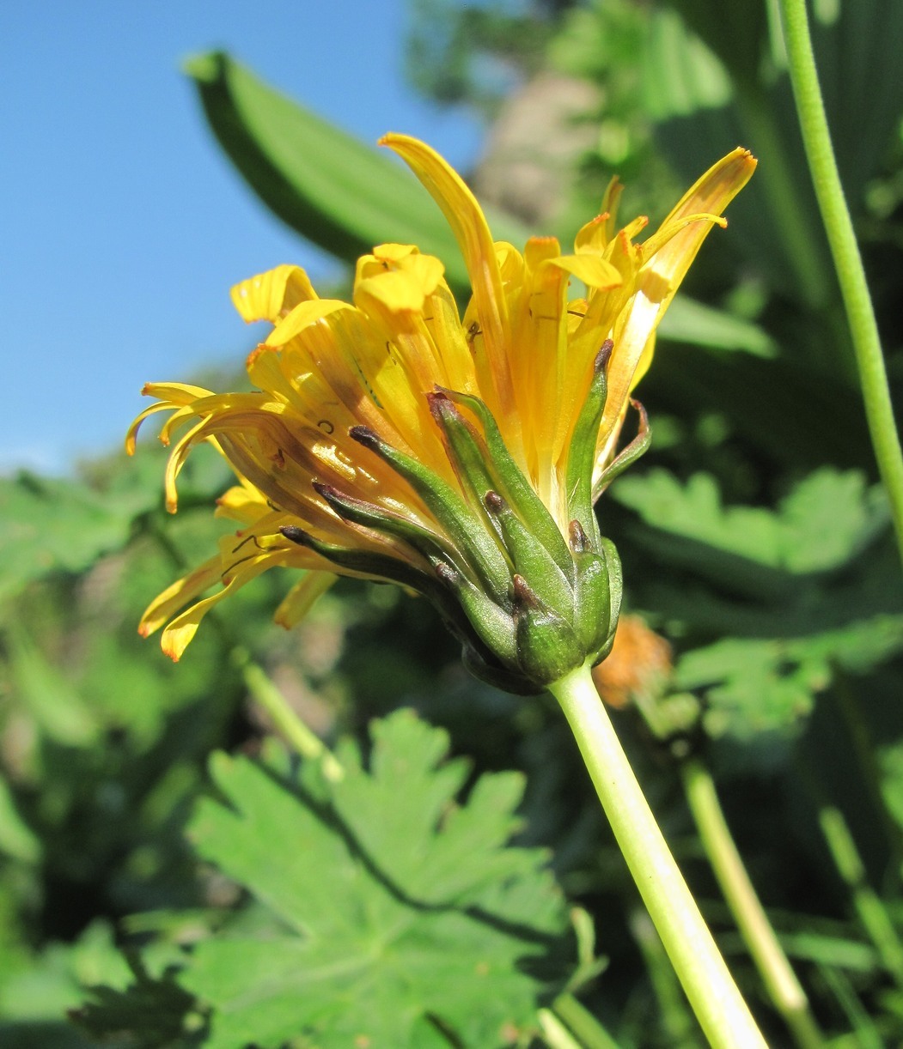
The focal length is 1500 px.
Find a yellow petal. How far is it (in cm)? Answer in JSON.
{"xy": [669, 273], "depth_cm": 9.3}
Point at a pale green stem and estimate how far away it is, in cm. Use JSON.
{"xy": [283, 714], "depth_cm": 13.7}
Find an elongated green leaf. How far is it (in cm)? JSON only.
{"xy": [324, 171], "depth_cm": 19.8}
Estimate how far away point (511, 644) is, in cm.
8.6
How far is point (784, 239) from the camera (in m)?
0.19
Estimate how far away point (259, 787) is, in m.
0.13
